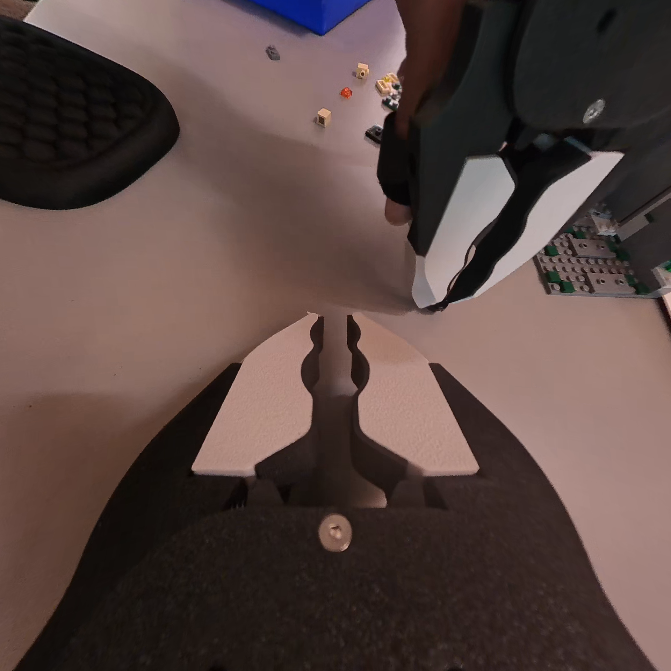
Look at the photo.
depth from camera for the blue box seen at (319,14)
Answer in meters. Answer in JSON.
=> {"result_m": 0.274}
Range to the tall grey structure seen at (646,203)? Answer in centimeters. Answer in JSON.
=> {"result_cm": 21.1}
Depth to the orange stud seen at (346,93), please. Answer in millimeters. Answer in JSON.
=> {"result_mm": 254}
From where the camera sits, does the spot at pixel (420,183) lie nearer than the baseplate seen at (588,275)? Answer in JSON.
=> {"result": true}
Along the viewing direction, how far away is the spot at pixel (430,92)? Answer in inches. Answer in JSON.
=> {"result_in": 3.3}
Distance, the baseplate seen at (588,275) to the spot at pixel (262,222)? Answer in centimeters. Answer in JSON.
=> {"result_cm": 23.6}
